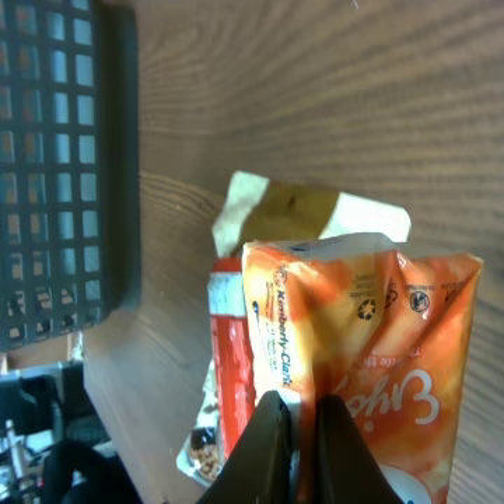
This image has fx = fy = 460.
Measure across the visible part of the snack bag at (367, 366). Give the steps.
True span ≈ 4.9 cm
Edges: (253, 361), (463, 372)
Span in the image = √((463 - 253)² + (372 - 361)²) = 210 px
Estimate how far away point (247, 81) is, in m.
0.293
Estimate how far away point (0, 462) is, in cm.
275.0
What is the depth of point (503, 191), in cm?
16.3
